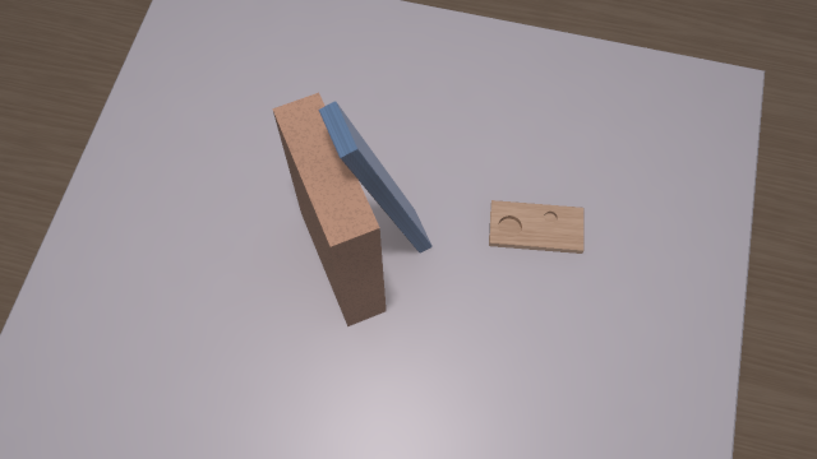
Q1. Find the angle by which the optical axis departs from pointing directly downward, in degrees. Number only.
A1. 24

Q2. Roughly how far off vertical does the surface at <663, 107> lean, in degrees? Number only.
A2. 90

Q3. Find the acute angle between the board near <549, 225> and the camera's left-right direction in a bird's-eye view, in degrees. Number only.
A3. 5

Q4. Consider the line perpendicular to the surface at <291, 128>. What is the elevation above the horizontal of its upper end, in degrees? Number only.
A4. 90

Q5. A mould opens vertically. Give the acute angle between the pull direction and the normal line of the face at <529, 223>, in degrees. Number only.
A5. 1

